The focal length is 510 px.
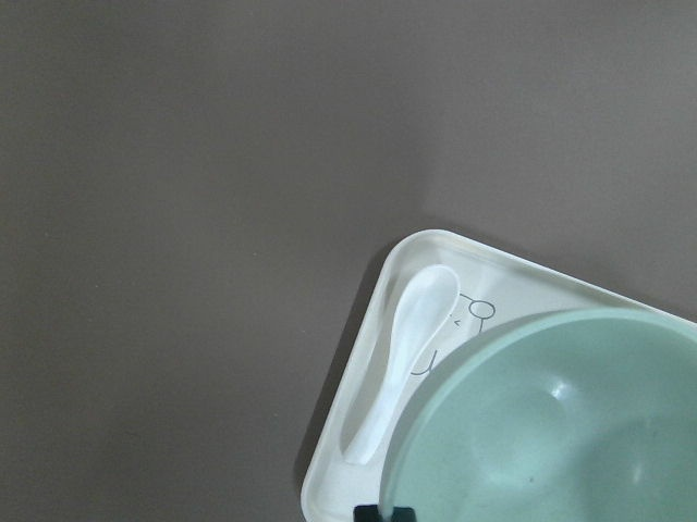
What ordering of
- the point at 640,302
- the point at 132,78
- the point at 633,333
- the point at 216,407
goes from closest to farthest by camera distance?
the point at 633,333, the point at 132,78, the point at 216,407, the point at 640,302

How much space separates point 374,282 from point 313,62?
0.14 meters

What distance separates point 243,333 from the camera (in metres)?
0.32

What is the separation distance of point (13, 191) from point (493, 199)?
29.5 cm

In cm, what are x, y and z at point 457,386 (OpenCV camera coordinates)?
(4.1, 4.6, 19.1)

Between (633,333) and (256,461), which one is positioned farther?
(256,461)

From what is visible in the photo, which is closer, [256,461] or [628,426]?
[628,426]

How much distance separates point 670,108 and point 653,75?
2.6cm

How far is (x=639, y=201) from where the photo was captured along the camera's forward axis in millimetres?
359

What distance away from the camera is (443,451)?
0.630ft

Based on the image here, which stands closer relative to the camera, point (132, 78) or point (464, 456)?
point (464, 456)

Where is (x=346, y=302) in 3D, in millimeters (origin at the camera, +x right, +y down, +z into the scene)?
(-1, 26, 333)

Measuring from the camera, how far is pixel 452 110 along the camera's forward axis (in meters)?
0.33

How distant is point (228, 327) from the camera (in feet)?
1.05

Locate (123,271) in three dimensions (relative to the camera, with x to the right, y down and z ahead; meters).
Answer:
(-0.136, 0.004, 0.306)

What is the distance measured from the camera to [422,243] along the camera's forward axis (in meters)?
0.33

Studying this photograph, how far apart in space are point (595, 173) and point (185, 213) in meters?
0.28

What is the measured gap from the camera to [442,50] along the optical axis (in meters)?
0.32

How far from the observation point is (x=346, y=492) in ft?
1.14

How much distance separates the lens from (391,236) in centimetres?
33.2

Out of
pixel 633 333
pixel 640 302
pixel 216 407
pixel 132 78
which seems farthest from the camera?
pixel 640 302

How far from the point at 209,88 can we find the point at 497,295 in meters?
0.23
